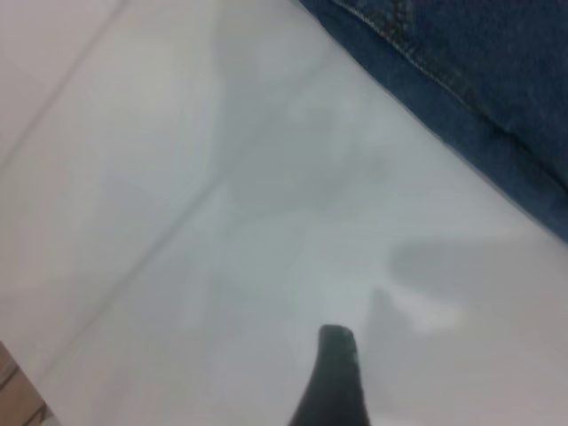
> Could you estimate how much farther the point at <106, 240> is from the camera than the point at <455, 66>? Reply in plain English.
Depth-wise, the point at <106, 240> exceeds the point at <455, 66> by 7.2 cm.
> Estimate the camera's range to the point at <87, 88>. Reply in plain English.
In camera coordinates, the point at <87, 88> has a depth of 36.0 cm.
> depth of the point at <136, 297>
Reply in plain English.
The estimated depth of the point at <136, 297> from the camera is 33.7 cm.
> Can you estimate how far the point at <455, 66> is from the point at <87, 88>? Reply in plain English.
Measured point to point, the point at <87, 88> and the point at <455, 66> are 23.2 cm apart.
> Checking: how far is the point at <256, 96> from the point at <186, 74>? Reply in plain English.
distance from the point at <256, 96> to the point at <186, 74> is roughly 5.0 cm
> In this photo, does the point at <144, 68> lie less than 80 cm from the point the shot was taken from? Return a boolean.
True
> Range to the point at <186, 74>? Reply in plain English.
From the lens, the point at <186, 74> is about 34.7 cm away.
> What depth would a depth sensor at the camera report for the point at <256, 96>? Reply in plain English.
The distance from the camera to the point at <256, 96> is 33.4 cm.
